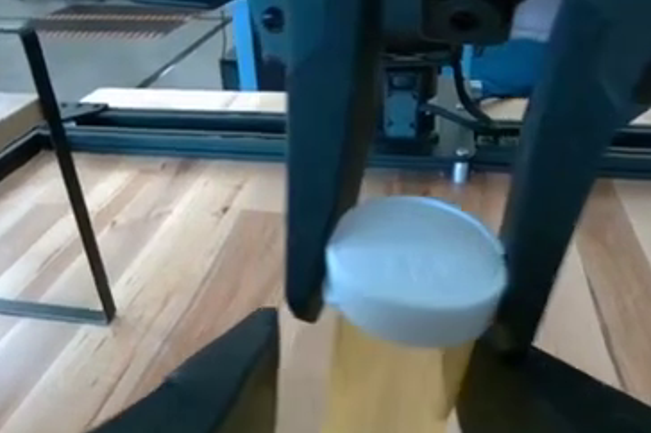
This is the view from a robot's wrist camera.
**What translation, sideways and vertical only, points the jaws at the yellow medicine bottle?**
Move the gripper 0.4cm right and 2.2cm up.

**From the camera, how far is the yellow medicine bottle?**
The depth is 8.7cm.

